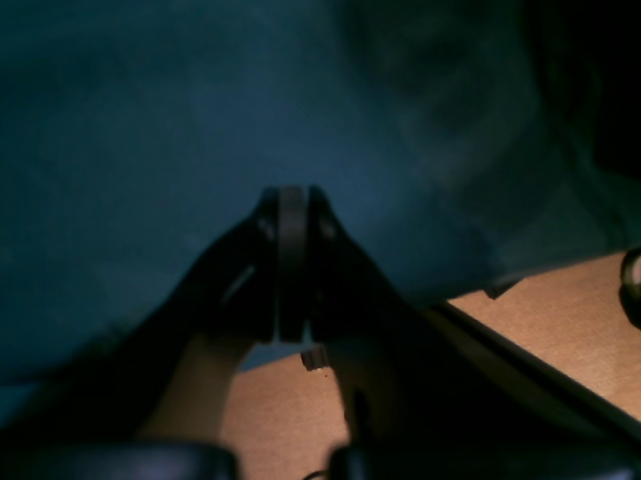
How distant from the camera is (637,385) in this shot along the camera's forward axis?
95.0 centimetres

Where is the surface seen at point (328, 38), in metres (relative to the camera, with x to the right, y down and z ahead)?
(0.003, -0.092, 0.167)

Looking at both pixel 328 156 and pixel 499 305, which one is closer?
pixel 328 156

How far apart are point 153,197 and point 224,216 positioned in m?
0.036

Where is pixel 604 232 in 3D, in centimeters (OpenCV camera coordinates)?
(13.2, -0.3, 17.9)

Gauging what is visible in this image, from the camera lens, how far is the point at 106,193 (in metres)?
0.170

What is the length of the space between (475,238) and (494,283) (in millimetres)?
24

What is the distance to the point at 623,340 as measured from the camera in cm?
93.7

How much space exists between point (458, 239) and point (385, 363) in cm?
12.8

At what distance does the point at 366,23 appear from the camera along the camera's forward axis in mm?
167

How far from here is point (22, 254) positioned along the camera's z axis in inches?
6.76

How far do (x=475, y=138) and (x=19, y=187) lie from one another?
0.728ft

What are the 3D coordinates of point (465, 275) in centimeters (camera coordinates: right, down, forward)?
(6.9, 1.7, 17.8)

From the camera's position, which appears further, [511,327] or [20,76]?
[511,327]

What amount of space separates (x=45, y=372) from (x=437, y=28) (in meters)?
0.257

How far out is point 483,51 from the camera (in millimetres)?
170

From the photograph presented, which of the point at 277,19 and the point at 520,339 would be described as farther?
the point at 520,339

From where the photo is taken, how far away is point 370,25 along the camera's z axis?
6.57 inches

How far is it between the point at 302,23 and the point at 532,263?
155 millimetres

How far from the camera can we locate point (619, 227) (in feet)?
0.586

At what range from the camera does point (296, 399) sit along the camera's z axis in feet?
3.205
